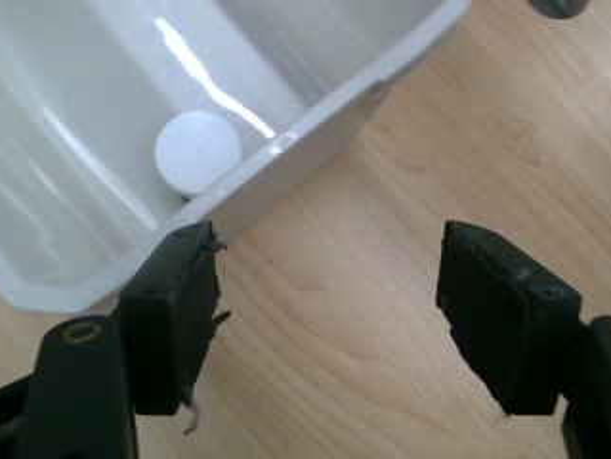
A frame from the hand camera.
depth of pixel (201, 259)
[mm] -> 84 mm
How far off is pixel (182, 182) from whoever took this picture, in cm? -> 18.8 cm
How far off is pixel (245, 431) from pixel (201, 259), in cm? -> 18.1 cm
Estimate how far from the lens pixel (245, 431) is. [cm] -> 23.0 cm
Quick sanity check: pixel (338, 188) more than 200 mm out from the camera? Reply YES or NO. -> YES
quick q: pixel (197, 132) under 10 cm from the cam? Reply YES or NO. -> NO
